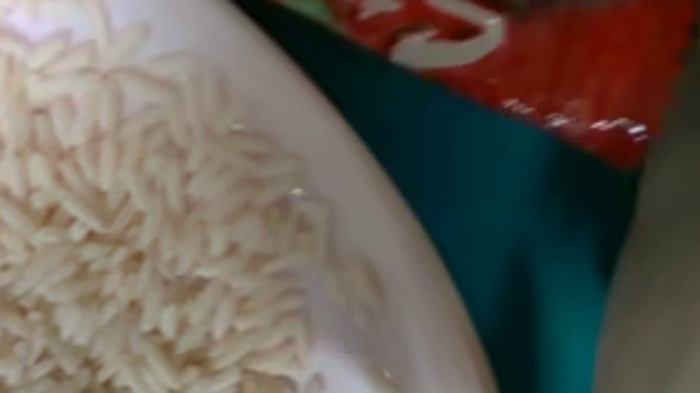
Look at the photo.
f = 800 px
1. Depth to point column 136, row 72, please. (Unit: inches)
4.0
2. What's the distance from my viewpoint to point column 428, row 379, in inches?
4.1
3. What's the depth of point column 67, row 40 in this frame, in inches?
3.9
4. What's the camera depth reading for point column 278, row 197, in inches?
4.0
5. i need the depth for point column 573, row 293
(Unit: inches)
4.1
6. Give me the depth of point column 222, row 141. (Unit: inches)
4.0
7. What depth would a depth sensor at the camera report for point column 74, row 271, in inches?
4.0
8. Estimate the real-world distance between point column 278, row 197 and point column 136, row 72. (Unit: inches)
0.9
